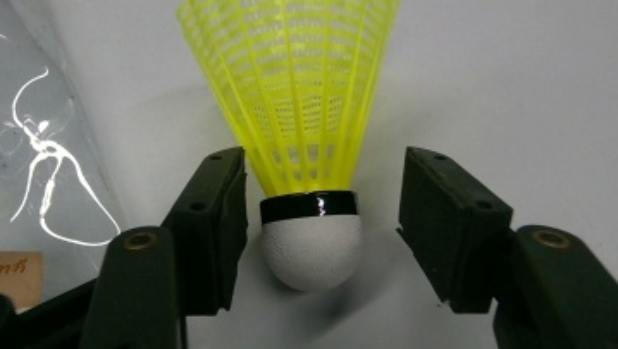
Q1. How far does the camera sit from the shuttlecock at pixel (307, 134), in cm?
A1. I'd say 9.2 centimeters.

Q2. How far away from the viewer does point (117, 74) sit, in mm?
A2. I'd say 144 millimeters.

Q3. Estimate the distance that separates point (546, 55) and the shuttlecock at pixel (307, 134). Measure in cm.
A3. I'd say 11.2 centimeters.

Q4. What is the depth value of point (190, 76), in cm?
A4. Point (190, 76) sits about 14.3 centimeters away.

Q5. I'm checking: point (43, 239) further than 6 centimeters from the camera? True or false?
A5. true

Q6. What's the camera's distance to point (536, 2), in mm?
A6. It's roughly 160 millimeters from the lens.

